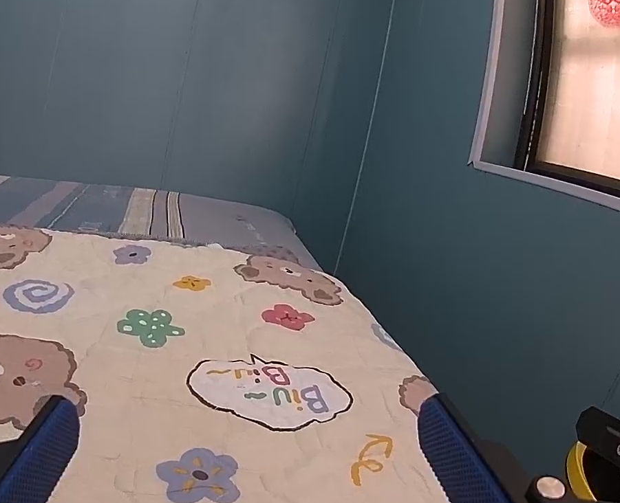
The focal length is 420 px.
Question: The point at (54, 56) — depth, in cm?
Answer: I'd say 145 centimetres.

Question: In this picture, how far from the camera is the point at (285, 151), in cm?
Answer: The depth is 185 centimetres.

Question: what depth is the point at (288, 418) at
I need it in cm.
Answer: Its depth is about 45 centimetres.

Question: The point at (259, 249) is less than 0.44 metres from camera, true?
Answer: no

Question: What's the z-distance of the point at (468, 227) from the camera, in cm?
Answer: Approximately 116 centimetres.

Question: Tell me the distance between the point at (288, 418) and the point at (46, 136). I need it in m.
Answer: Estimated: 1.72 metres.

